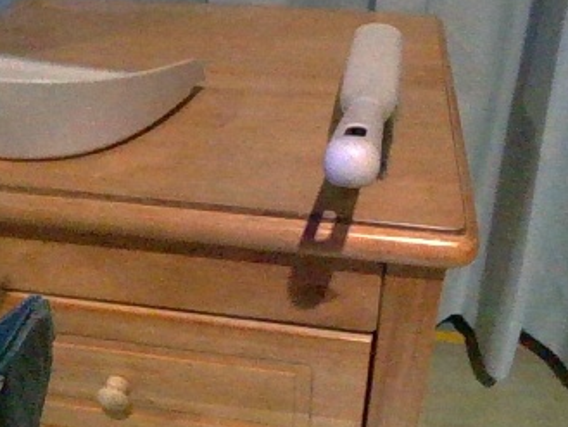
fingertips to the brush located at (366, 101) along approach axis: 302 millimetres
lateral correction for the nightstand located at (237, 161): left 32 millimetres
the nightstand located at (237, 161) approach depth from fingertips: 322 millimetres
